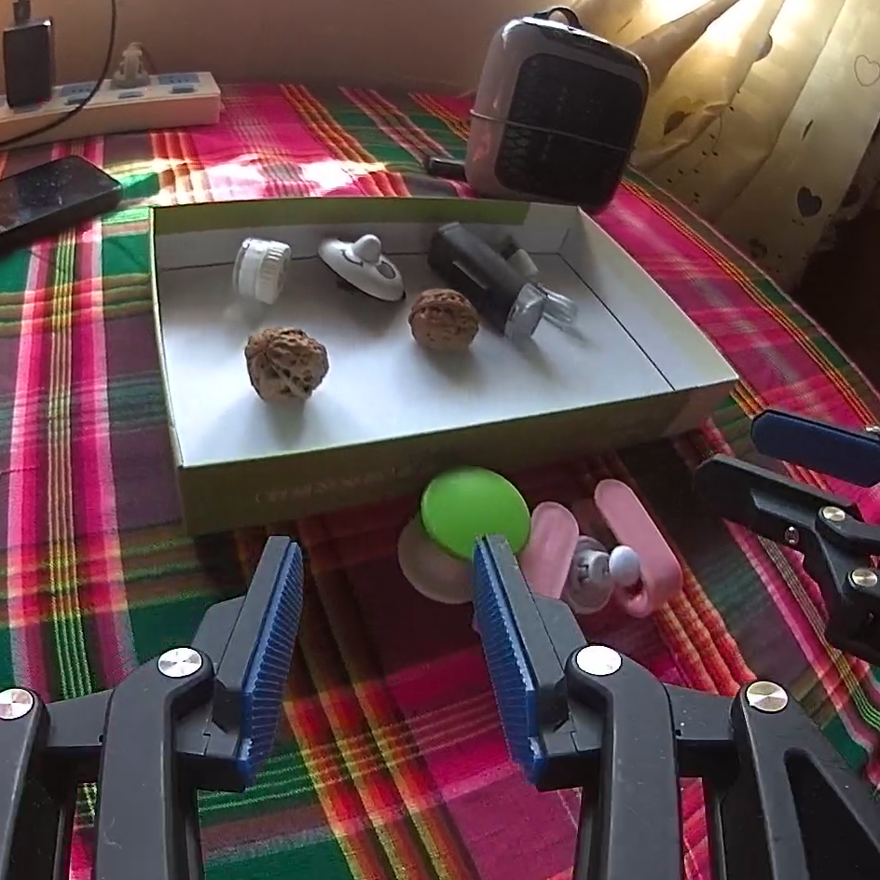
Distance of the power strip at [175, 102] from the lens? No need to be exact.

37 centimeters or so.

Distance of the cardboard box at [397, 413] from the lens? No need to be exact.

22 centimeters or so.

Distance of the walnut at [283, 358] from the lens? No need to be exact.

19 centimeters or so.

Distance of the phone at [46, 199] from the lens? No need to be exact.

26 centimeters or so.

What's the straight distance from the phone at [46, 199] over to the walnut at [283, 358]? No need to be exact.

Roughly 20 centimeters.

